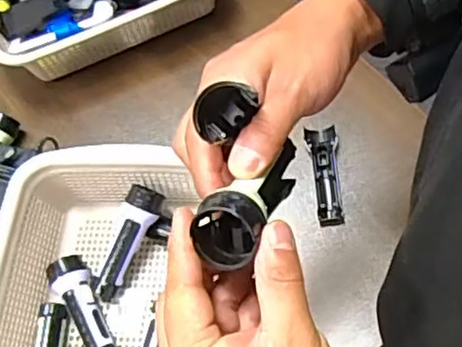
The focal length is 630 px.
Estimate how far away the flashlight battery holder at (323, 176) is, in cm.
62.9
